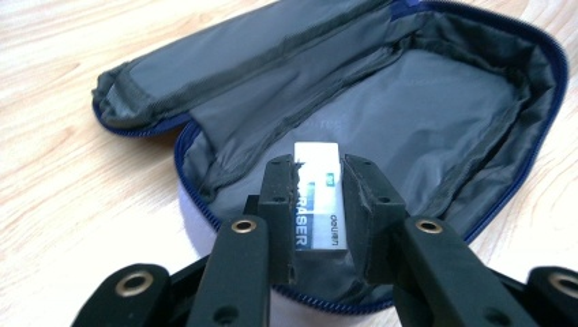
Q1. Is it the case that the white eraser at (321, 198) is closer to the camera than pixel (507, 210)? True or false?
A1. True.

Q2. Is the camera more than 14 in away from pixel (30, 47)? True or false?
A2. False.

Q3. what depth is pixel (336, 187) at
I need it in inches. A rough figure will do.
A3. Its depth is about 4 in.

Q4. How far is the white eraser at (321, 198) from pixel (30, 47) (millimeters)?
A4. Close to 265 mm.

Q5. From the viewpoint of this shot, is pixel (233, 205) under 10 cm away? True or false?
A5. False.

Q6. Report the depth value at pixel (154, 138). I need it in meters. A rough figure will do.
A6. It's about 0.18 m away.

